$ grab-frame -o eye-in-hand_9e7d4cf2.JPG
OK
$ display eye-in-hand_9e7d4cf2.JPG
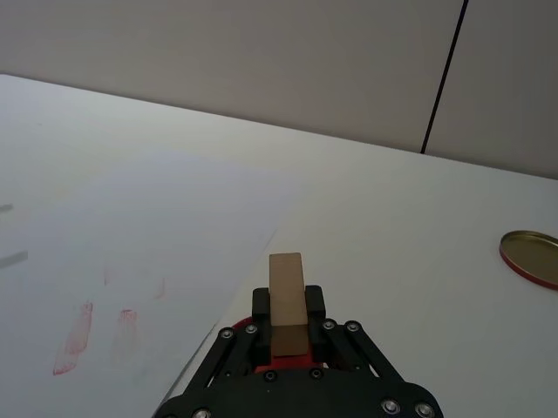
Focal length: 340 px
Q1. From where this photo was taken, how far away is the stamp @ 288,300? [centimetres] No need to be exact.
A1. 17

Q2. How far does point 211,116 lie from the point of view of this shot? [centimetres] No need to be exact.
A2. 51

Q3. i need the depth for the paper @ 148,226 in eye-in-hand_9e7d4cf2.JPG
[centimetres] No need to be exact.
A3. 31

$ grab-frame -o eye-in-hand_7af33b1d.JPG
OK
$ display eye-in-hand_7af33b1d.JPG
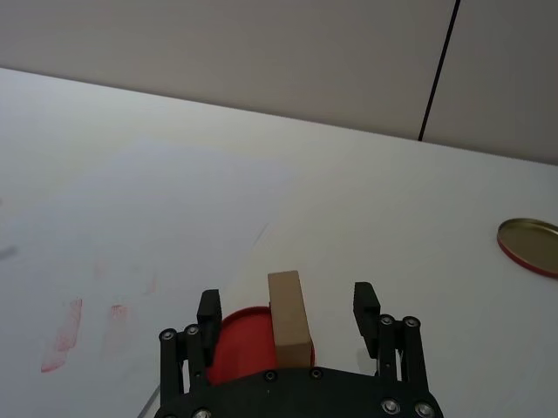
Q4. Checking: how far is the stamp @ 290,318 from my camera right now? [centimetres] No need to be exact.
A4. 16

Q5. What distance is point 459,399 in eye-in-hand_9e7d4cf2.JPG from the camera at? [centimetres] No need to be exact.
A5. 20

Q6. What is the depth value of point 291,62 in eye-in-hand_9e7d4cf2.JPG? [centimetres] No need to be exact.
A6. 44

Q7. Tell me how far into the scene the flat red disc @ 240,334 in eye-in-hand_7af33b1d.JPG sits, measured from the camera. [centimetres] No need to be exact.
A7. 21

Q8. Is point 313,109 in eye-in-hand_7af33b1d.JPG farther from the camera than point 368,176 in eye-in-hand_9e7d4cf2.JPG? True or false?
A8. True

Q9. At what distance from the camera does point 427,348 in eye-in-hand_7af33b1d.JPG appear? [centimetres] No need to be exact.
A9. 22

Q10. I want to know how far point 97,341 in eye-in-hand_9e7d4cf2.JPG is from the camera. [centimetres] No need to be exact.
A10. 22

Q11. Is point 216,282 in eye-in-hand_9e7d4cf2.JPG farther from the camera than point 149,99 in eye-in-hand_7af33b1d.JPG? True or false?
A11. False

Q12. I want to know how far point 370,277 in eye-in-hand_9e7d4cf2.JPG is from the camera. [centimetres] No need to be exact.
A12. 27

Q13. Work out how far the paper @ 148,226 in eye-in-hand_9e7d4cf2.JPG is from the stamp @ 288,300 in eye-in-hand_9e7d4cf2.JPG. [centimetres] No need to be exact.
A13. 19

